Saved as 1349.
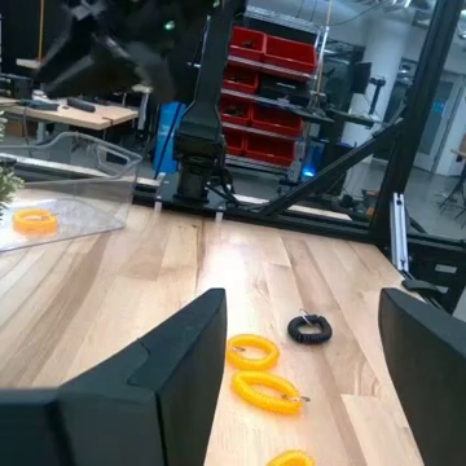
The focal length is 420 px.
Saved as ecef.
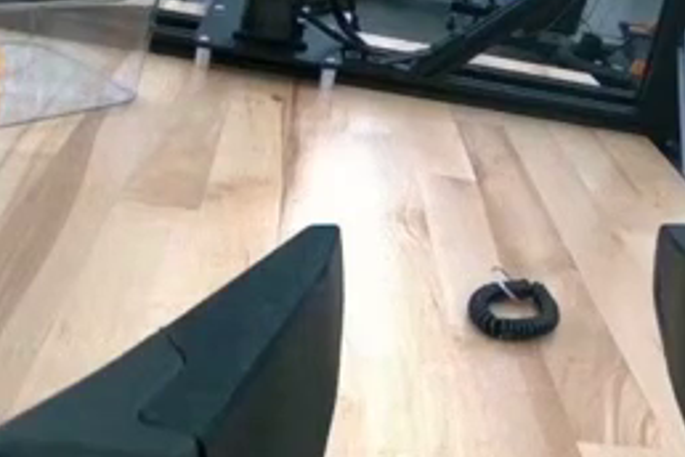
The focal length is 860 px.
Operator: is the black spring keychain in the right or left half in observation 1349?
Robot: Right.
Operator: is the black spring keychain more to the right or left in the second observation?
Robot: Right.
